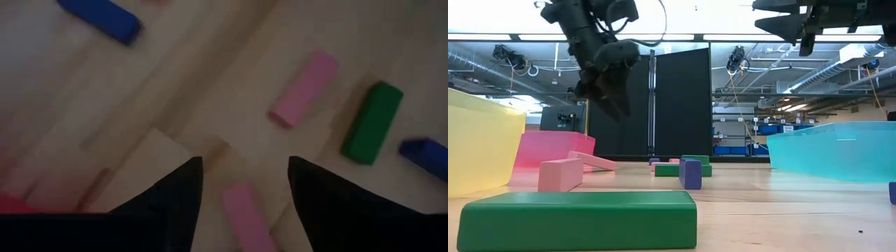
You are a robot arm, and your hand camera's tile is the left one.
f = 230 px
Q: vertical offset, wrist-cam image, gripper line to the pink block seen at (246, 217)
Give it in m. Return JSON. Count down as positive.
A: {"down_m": 0.08}
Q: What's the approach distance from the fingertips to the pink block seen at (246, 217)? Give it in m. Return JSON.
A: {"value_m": 0.06}
